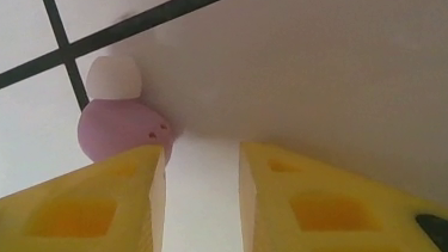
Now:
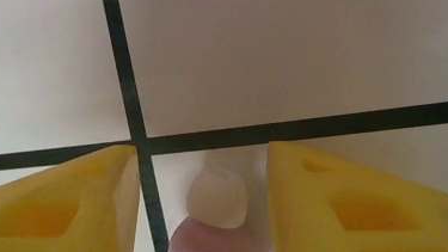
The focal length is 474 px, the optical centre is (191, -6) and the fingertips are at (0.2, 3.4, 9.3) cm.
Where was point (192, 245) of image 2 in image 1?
[95, 122]
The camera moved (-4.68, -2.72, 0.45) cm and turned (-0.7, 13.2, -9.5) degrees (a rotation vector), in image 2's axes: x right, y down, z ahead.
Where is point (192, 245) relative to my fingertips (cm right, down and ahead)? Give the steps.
Same point in image 1: (95, 122)
Lens distortion: small
Without the rotation = (95, 122) rotated by (0.7, -13.2, 9.5) degrees = (-47, 98)
Parallax in x = -47 − 192 = -239 px
Pixels from centre = -47 − 191 = -238 px
Depth = (focal length × move right − pixels from centre × move ahead) / parallax = (474 × (-4.68) − (-238) × 0.45) / (-239) = (-2218.32 − (-107.1)) / (-239) = -2111.22 / (-239) = 8.8 cm
Right of the camera = (x − centre x) × depth / focal length = (192 − 191) × 8.8 / 474 = 0.0 cm
Down from the camera = (y − centre y) × depth / focal length = (245 − (-6)) × 8.8 / 474 = 4.7 cm
Offset = (right, down, depth) − fingertips = (0.0, 4.7, 8.8) − (0.2, 3.4, 9.3) = (-0.2, 1.3, -0.5) cm
Would closing now pinch that exact spot? yes
